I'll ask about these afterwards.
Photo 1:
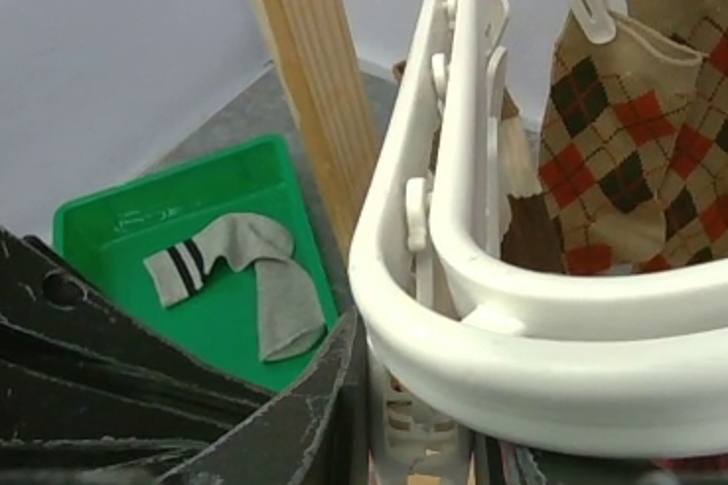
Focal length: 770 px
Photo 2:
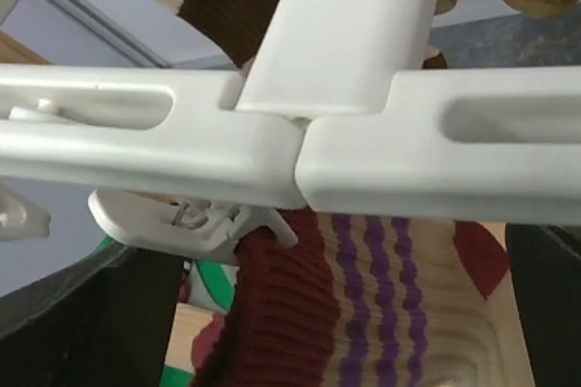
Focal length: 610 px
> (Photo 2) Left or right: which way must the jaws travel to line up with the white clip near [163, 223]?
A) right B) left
B
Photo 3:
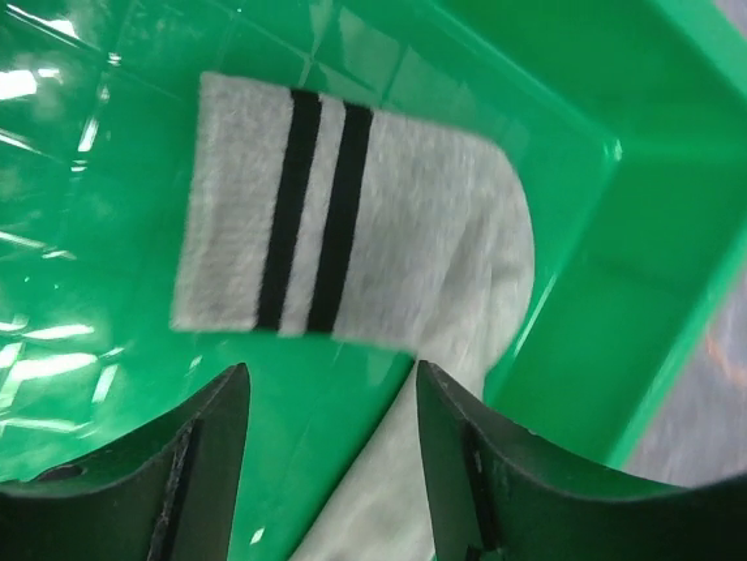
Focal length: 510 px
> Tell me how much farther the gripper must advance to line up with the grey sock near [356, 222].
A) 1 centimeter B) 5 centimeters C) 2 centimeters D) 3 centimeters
B
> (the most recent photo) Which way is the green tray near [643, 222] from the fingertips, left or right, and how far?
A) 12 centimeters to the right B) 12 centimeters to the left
A
